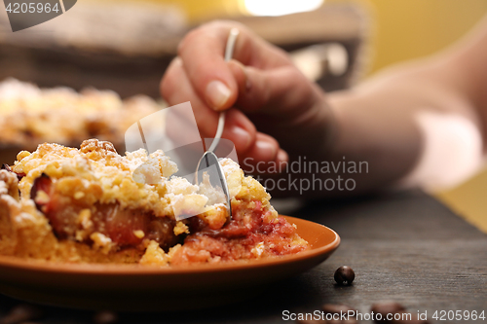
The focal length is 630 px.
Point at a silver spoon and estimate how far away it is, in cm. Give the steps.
Pixel: (210, 155)
Edges: (230, 217), (232, 28)
Span in pixels = √((232 − 230)² + (217 − 28)²) = 189 px
Real span ≈ 11.5 cm
Distance = focal length × real span ÷ span in pixels = 630 × 11.5 ÷ 189 = 38.3 cm
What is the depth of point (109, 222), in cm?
32.9
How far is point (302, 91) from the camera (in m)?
0.517
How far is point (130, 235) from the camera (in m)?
0.333
